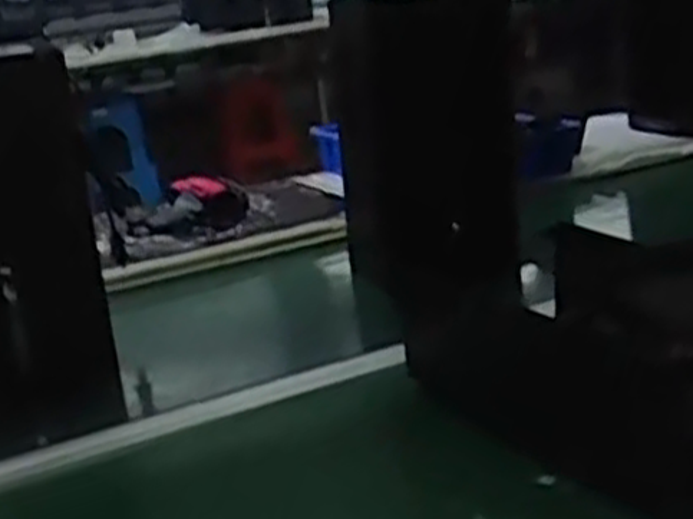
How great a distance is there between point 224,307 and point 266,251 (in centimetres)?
9.8

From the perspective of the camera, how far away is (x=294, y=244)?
146.9cm

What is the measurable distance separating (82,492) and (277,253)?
23.24 inches

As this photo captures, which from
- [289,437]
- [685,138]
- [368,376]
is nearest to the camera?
[289,437]

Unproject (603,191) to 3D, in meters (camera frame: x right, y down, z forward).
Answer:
(0.391, -0.104, 1.629)

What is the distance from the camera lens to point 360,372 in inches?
40.64

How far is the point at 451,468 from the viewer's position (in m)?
0.883

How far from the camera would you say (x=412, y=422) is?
37.00 inches

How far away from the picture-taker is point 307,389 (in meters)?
1.019

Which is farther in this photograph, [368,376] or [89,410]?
[89,410]

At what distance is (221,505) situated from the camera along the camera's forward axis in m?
0.872

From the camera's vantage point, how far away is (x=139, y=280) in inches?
56.57

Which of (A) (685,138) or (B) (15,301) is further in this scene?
(A) (685,138)

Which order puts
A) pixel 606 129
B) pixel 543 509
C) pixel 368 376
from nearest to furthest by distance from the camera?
pixel 543 509, pixel 368 376, pixel 606 129

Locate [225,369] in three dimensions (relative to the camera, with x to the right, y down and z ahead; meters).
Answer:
(-0.168, 0.153, 1.491)

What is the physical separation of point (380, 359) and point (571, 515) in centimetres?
29.3

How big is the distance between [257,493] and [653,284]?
356 millimetres

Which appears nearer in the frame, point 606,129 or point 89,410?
point 89,410

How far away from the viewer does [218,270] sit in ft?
4.774

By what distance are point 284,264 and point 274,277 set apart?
0.022 meters

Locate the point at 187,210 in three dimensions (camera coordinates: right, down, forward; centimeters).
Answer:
(-24.5, -7.6, 164.1)

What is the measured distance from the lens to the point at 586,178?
1666 mm

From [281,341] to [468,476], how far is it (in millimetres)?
668
